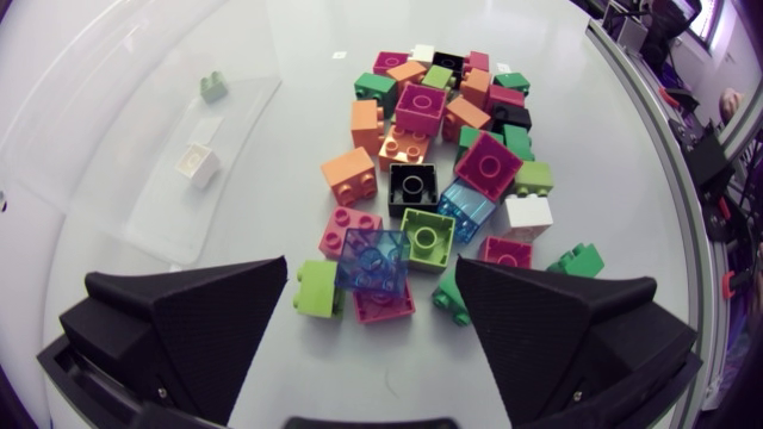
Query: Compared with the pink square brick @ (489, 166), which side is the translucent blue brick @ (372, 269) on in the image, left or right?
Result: left
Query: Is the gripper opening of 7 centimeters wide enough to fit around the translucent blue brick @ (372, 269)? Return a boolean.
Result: true
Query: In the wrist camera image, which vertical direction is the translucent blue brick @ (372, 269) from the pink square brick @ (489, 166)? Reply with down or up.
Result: down
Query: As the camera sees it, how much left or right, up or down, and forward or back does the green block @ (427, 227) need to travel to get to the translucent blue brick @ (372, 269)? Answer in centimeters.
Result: left: 3, then down: 2, then back: 3
